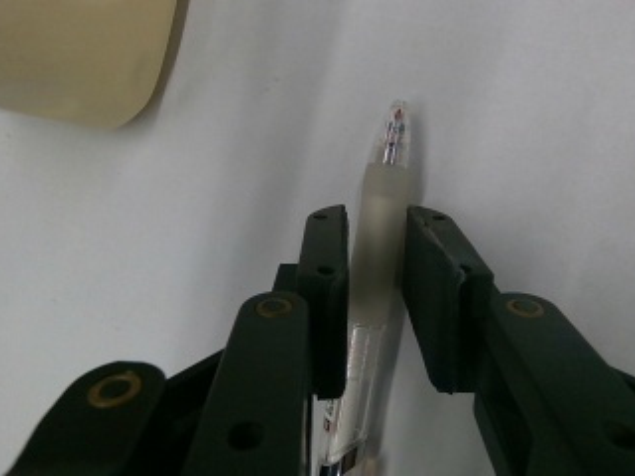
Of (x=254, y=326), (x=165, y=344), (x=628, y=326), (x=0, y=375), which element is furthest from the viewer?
(x=0, y=375)

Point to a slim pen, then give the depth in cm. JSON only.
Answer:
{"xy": [378, 211], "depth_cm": 9.3}

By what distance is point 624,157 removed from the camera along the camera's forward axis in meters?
0.092

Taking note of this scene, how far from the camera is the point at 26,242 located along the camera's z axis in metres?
0.157

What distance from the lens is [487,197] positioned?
0.103 metres

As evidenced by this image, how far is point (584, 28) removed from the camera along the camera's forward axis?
0.311ft

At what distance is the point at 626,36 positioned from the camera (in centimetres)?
9.2

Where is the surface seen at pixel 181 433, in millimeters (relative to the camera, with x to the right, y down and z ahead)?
(-18, 26, 58)

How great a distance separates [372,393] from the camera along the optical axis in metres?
0.111

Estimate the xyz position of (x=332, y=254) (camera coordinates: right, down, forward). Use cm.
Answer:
(0.3, 0.3, 7.9)

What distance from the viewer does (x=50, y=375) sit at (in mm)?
154

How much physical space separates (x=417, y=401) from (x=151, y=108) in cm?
11.7

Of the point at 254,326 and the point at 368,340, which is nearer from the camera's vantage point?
the point at 254,326

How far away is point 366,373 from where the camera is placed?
99 millimetres

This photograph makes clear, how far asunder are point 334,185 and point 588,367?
0.251 feet

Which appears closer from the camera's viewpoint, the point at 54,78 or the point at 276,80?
the point at 54,78

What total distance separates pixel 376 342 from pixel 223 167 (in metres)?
0.068

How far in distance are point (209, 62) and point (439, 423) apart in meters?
0.120
